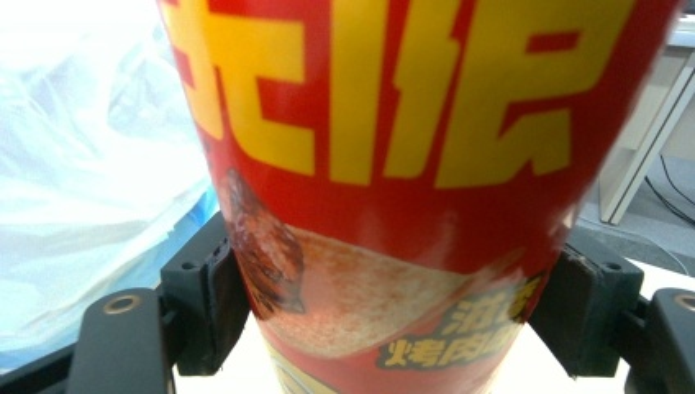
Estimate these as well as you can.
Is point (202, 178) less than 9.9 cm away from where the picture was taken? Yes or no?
no
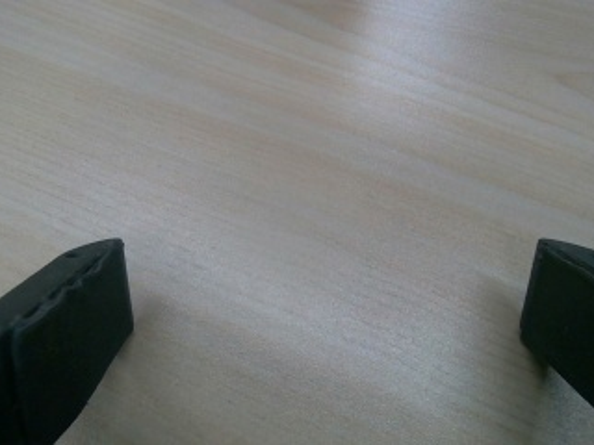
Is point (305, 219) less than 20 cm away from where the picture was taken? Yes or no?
yes
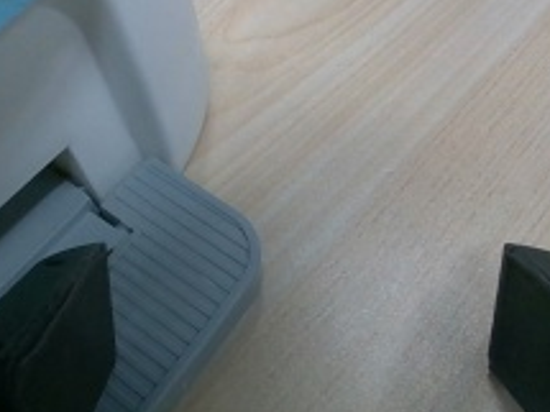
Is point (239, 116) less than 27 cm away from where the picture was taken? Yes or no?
yes
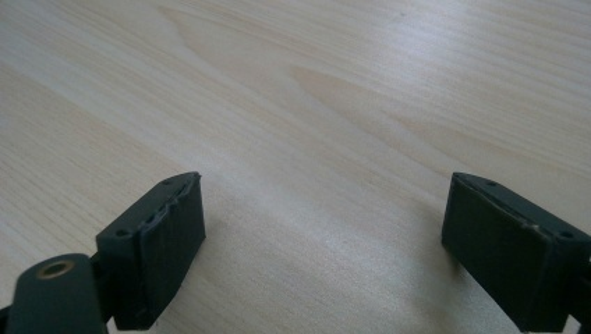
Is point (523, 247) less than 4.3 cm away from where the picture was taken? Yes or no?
no
